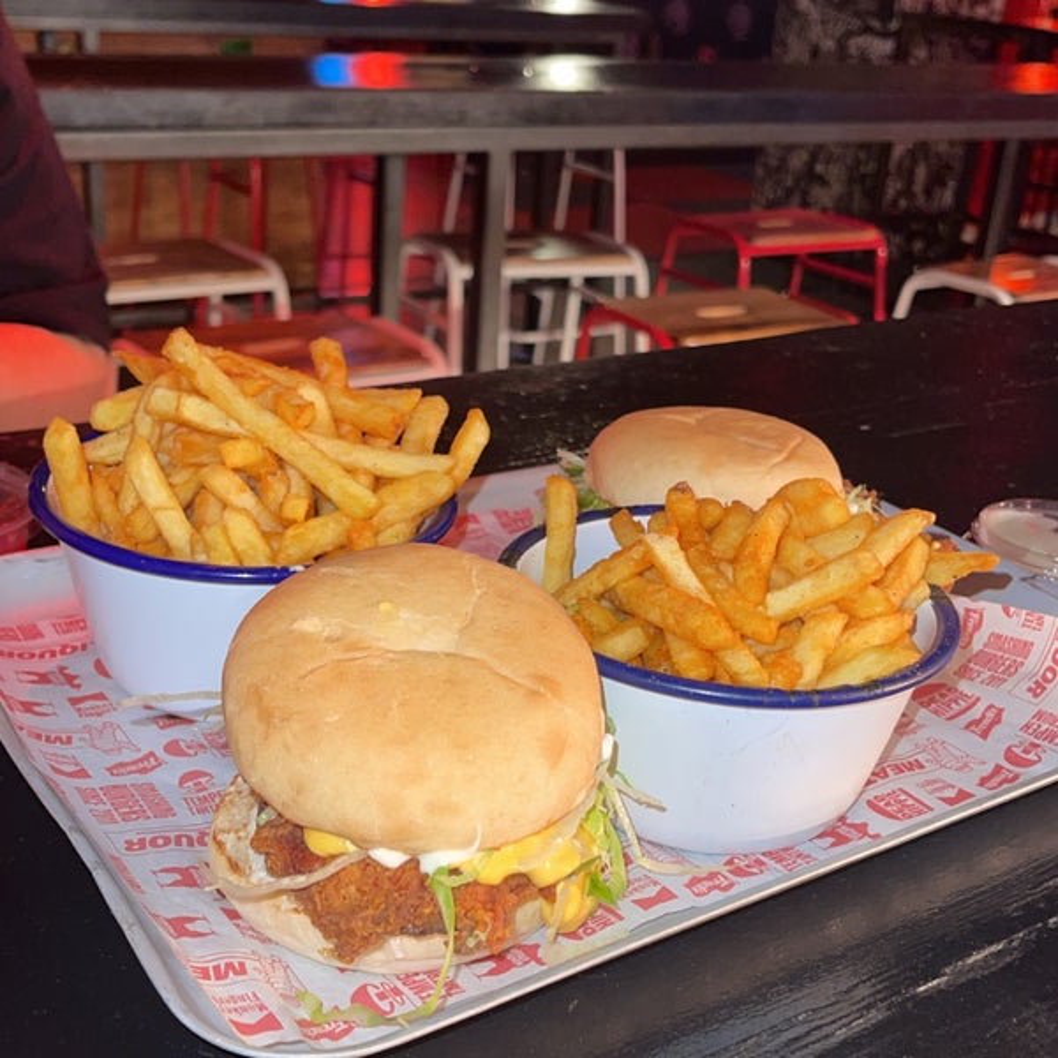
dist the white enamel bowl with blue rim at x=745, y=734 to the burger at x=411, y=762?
~109 millimetres
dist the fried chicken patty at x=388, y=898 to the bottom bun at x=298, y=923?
~24 millimetres
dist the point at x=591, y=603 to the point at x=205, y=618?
~115 millimetres
